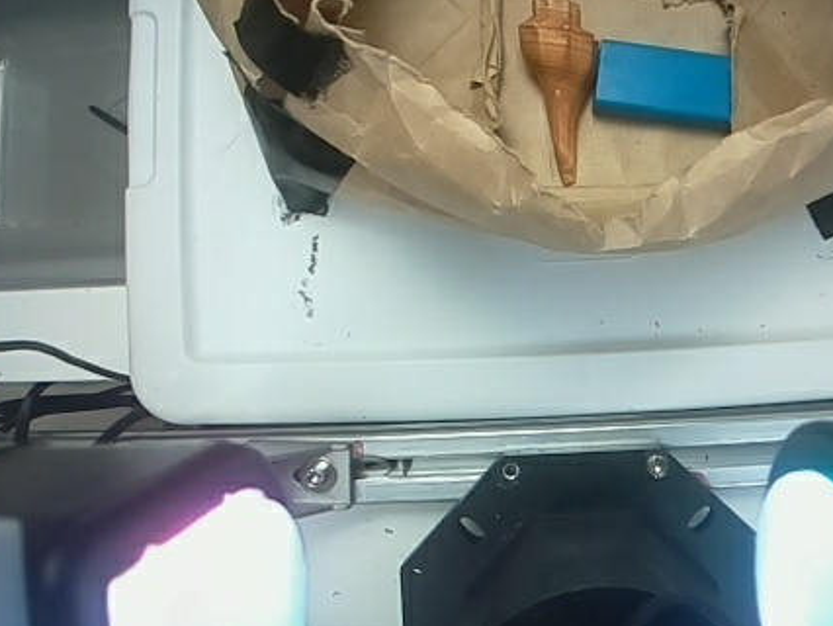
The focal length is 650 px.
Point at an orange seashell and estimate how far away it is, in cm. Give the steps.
Location: (556, 67)
Opposite edges: (538, 89), (594, 71)
Span in pixels = √((594 - 538)² + (89 - 71)²) = 59 px
True span ≈ 2.5 cm
Distance from the camera = focal length · true span / span in pixels = 650 · 2.5 / 59 = 27.5 cm
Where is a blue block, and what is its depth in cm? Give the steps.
Location: (663, 83)
Opposite edges: (597, 77), (733, 96)
Span in pixels = √((733 - 597)² + (96 - 77)²) = 137 px
True span ≈ 6.0 cm
Distance from the camera = focal length · true span / span in pixels = 650 · 6.0 / 137 = 28.5 cm
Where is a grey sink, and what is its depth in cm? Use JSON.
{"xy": [10, 112], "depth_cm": 32.5}
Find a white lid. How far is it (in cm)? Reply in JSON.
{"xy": [575, 323], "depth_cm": 28.4}
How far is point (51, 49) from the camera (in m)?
0.33
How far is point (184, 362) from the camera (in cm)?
28.4
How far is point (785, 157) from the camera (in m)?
0.18
